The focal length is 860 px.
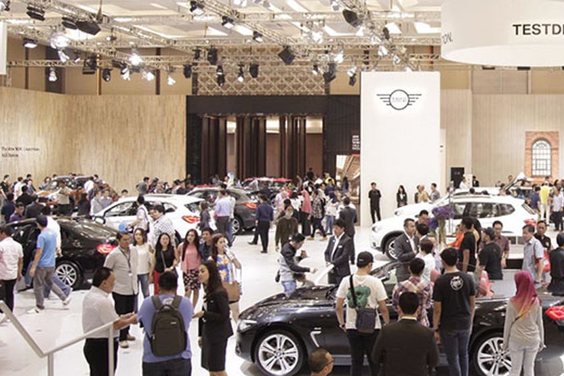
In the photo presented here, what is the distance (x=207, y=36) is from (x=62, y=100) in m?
7.83

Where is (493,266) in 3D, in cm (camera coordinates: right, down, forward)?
(255, 95, 1025)

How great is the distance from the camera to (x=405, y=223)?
11.5 meters

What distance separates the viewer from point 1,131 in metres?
30.7

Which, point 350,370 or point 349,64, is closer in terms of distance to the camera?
point 350,370

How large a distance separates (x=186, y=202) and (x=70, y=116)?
18.7 metres

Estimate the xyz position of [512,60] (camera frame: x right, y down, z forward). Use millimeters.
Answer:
(2487, -1374, 9187)

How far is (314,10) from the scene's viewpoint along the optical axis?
1021 inches

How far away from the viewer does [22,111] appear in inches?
1262

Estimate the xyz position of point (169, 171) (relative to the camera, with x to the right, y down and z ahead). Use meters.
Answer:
(-4.41, -0.64, 34.20)

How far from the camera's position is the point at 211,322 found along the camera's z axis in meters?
6.87

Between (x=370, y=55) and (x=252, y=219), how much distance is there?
11924 mm

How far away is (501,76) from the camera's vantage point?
3364cm

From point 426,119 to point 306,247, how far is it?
6663mm

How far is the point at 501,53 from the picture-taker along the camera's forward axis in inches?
363

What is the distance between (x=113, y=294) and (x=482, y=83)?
87.6 feet

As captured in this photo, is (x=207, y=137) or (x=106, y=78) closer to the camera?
(x=106, y=78)

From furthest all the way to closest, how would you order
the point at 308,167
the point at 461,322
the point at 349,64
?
1. the point at 308,167
2. the point at 349,64
3. the point at 461,322

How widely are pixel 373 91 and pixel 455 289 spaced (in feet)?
57.5

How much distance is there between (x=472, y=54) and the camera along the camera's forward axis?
916 cm

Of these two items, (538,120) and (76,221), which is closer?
(76,221)

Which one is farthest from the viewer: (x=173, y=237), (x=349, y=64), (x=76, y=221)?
(x=349, y=64)

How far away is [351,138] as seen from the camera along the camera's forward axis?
107ft
